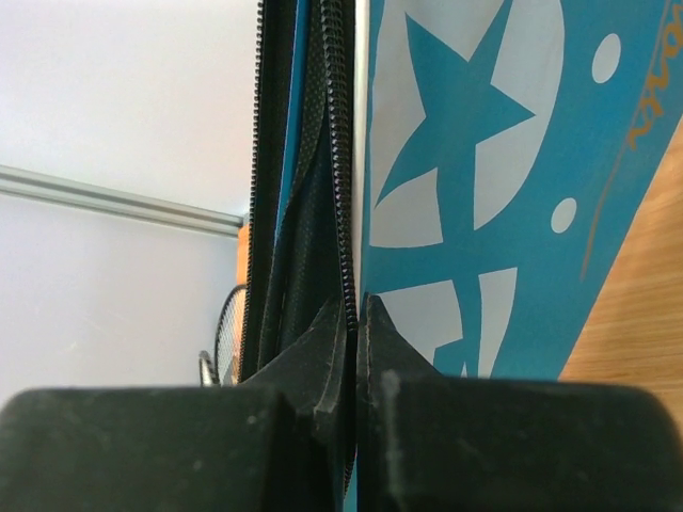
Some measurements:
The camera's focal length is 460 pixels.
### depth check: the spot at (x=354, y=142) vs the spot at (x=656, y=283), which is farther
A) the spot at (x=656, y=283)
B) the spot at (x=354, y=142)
A

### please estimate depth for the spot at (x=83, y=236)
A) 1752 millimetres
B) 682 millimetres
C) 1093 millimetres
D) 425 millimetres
B

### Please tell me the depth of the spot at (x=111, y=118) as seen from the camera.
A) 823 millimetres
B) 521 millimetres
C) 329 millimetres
B

